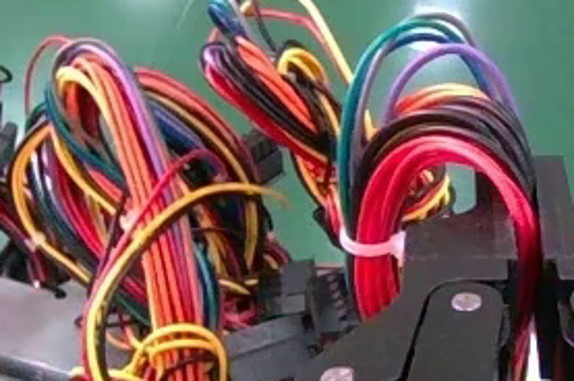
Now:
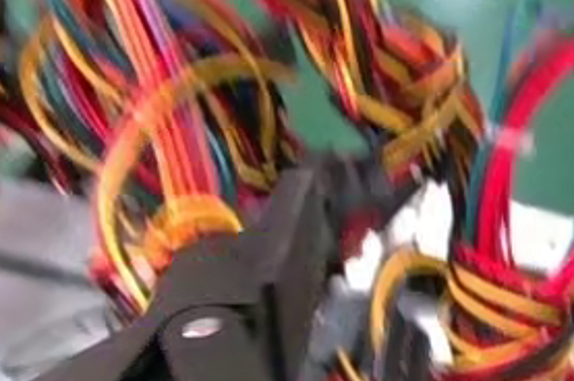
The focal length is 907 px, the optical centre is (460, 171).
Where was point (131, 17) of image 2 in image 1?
[128, 136]
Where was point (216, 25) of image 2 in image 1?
[209, 139]
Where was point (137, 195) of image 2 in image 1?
[120, 304]
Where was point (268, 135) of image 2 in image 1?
[251, 248]
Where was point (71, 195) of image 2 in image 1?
[49, 293]
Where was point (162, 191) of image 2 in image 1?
[147, 304]
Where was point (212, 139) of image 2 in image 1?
[199, 254]
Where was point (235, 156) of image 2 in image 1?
[219, 269]
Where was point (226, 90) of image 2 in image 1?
[218, 203]
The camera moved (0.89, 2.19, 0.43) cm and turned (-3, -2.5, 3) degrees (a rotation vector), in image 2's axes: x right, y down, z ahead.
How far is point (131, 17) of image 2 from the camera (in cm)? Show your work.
In image 1: (128, 136)
Lens distortion: small
Corrected for the turn = (128, 136) rotated by (3, 2.5, -3) degrees = (169, 105)
Parallax in y = 105 − 17 = 88 px
Pixels from centre = 105 − 171 = -66 px
Depth = (focal length × move down − pixels from centre × move ahead) ÷ parallax = (907 × 2.19 − (-66) × 0.43) ÷ 88 = (1986.33 − (-28.38)) ÷ 88 = 2014.71 ÷ 88 = 22.9 cm
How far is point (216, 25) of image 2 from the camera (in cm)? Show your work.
In image 1: (209, 139)
Lens distortion: small
Corrected for the turn = (209, 139) rotated by (3, 2.5, -3) degrees = (248, 104)
Parallax in y = 104 − 25 = 79 px
Pixels from centre = 104 − 171 = -67 px
Depth = (focal length × move down − pixels from centre × move ahead) ÷ parallax = (907 × 2.19 − (-67) × 0.43) ÷ 79 = (1986.33 − (-28.81)) ÷ 79 = 2015.14 ÷ 79 = 25.5 cm
